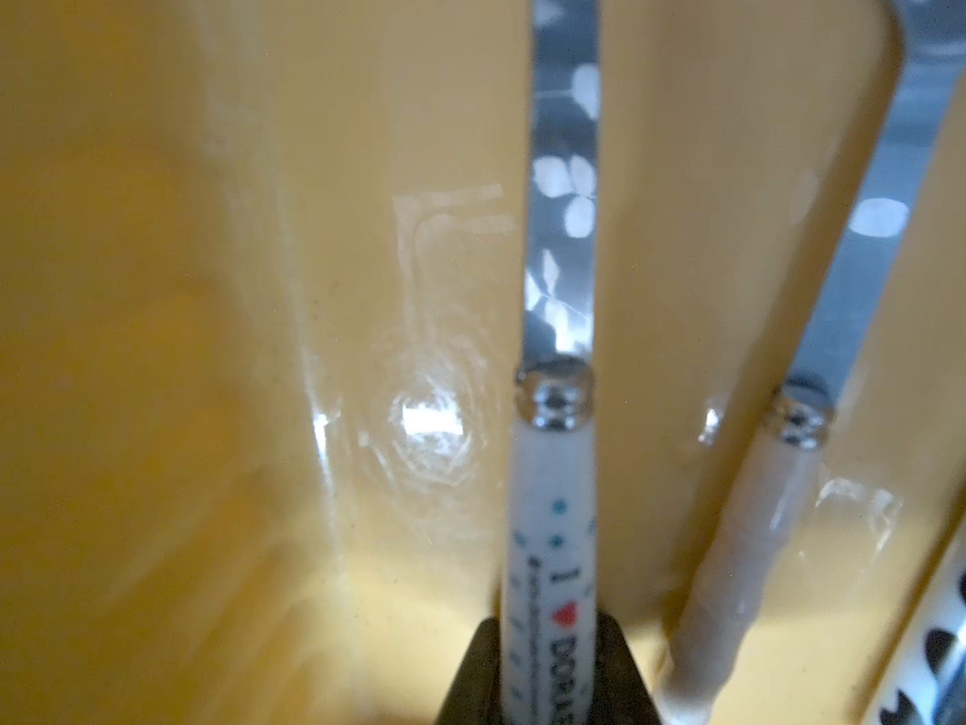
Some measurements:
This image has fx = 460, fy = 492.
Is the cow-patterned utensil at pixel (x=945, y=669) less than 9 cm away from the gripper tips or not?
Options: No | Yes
Yes
